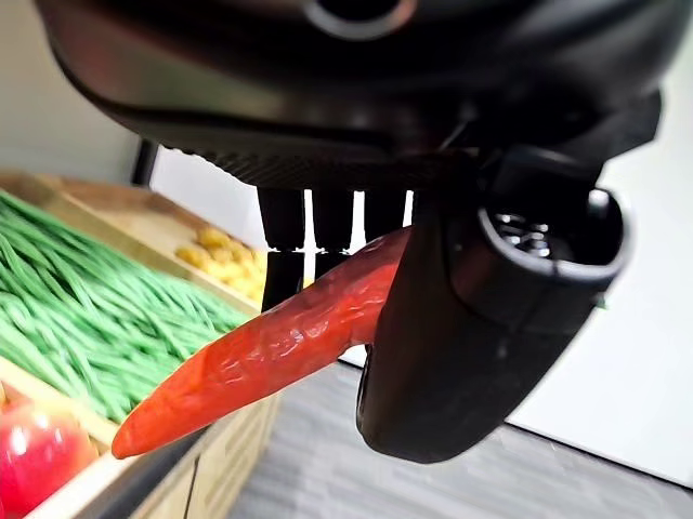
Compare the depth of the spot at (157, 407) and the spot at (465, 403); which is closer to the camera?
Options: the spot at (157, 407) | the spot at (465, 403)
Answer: the spot at (465, 403)
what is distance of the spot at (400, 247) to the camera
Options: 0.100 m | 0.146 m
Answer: 0.100 m
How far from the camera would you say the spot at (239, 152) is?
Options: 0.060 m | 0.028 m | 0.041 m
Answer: 0.060 m
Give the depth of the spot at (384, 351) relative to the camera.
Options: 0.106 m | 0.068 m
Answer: 0.068 m
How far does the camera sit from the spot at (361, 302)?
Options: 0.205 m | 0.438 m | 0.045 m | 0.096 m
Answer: 0.096 m
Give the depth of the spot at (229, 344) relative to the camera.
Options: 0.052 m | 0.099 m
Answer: 0.099 m
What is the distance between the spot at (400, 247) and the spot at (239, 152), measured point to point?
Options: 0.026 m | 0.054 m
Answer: 0.054 m
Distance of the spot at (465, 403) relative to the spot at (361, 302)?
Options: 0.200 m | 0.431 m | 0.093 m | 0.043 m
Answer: 0.043 m
